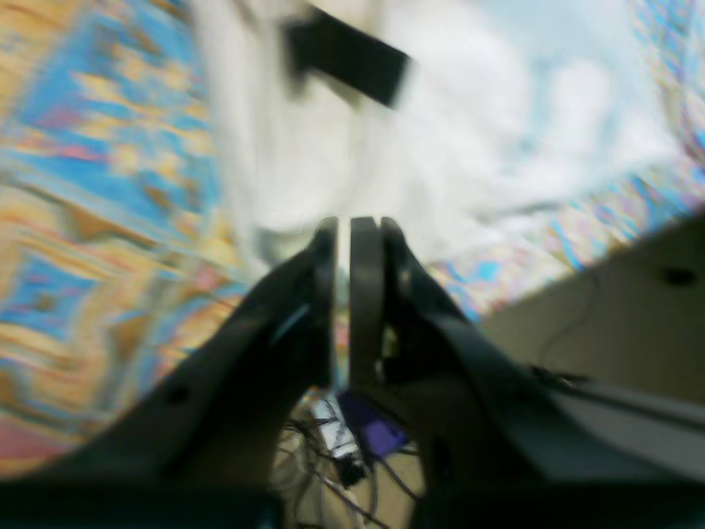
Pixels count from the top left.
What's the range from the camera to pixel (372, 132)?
21.4 centimetres
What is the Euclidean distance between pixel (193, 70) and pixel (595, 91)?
25.6 centimetres
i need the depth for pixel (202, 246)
18.5 centimetres
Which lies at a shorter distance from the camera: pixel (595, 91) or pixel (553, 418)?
pixel (553, 418)
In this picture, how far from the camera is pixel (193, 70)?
19.0 centimetres
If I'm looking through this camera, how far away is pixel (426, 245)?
22.1 centimetres
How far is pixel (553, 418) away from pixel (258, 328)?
5.2 centimetres
